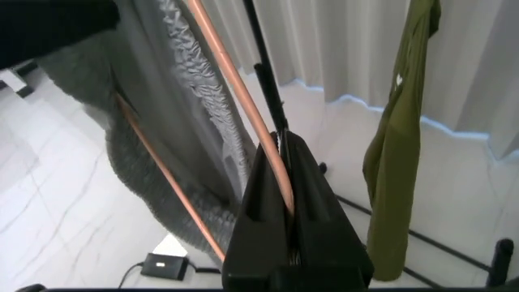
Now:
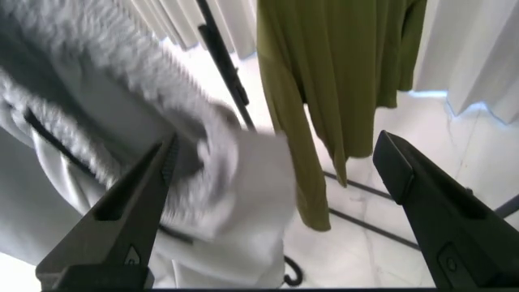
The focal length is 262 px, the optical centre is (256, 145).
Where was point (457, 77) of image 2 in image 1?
[500, 122]
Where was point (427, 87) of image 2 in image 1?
[467, 128]
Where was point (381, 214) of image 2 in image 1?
[411, 253]
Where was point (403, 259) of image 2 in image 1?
out of view
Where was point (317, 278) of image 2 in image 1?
out of view
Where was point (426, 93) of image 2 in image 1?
[466, 134]
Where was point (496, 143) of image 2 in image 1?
out of view
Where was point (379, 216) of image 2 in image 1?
[409, 255]
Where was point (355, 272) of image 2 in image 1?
out of view
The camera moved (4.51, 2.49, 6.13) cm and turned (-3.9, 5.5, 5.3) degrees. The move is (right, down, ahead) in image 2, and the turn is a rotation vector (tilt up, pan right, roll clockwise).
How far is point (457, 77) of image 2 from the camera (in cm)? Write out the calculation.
In image 1: (500, 122)
Lens distortion: too large to triangulate
Depth ~ 104.9 cm
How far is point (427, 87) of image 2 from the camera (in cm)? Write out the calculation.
In image 1: (467, 128)
Lens distortion: too large to triangulate
Depth ~ 120.3 cm
